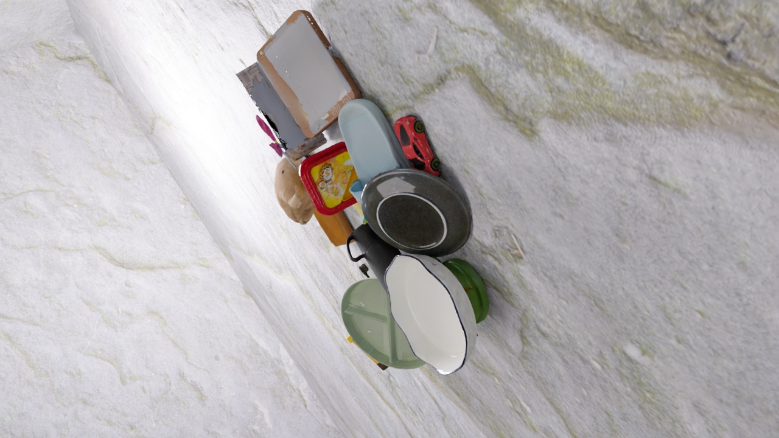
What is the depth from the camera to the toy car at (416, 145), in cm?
82.7
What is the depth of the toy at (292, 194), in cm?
114.5
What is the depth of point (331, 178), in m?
0.997
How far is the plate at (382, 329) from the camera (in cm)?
117.9
